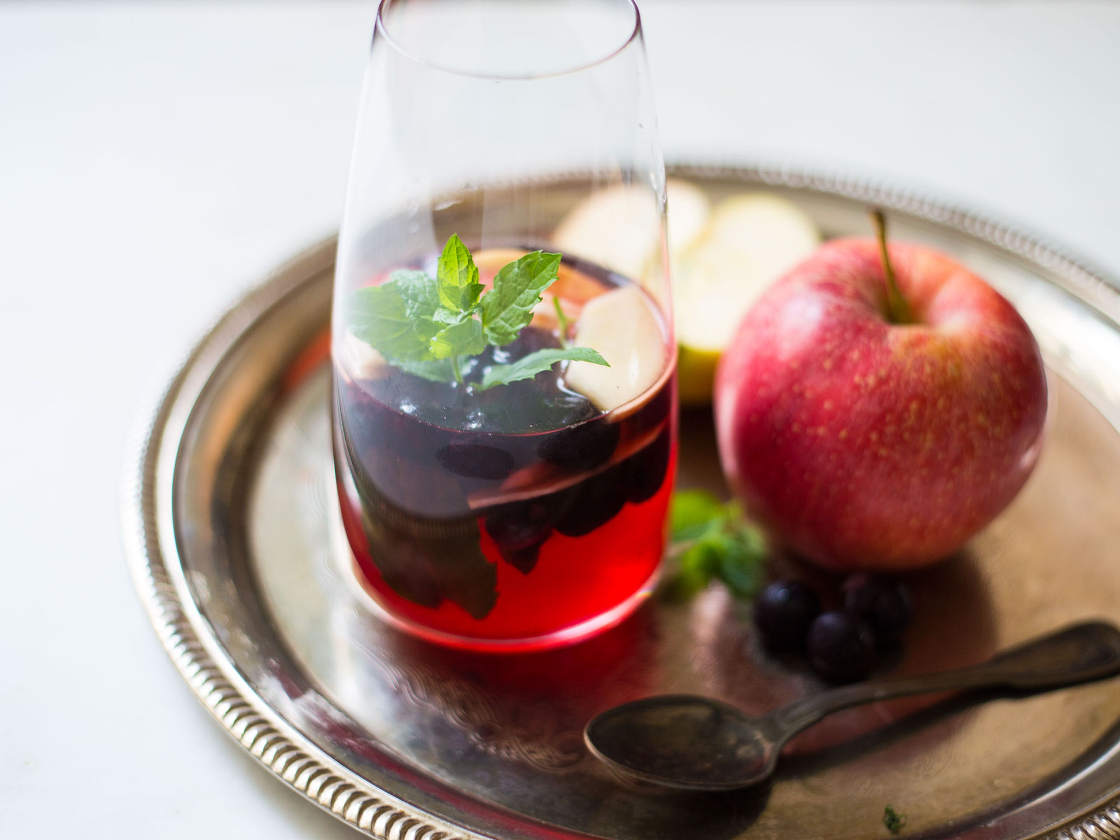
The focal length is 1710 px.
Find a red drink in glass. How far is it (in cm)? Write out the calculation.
Location: (505, 491)
Edges: (344, 514), (673, 467)
Span in pixels = √((673 - 344)² + (514 - 467)²) = 332 px
Physical span ≈ 7.7 cm
Distance = focal length · physical span / span in pixels = 1710 · 7.7 / 332 = 39.7 cm
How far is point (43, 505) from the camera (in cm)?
47.2
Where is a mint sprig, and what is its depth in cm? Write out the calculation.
Location: (459, 317)
Edges: (350, 317), (605, 360)
Span in pixels = √((605 - 350)² + (360 - 317)²) = 259 px
Physical span ≈ 5.8 cm
Distance = focal length · physical span / span in pixels = 1710 · 5.8 / 259 = 38.3 cm
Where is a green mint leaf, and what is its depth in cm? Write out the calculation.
Location: (538, 364)
Edges: (479, 383), (596, 352)
Span in pixels = √((596 - 479)² + (383 - 352)²) = 121 px
Physical span ≈ 2.7 cm
Distance = focal length · physical span / span in pixels = 1710 · 2.7 / 121 = 38.2 cm
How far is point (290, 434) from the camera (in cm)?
48.6
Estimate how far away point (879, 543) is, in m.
0.437
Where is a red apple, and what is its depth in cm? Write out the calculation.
Location: (878, 408)
Edges: (733, 486), (1026, 327)
Span in pixels = √((1026 - 733)² + (486 - 327)²) = 333 px
Physical span ≈ 8.3 cm
Distance = focal length · physical span / span in pixels = 1710 · 8.3 / 333 = 42.6 cm
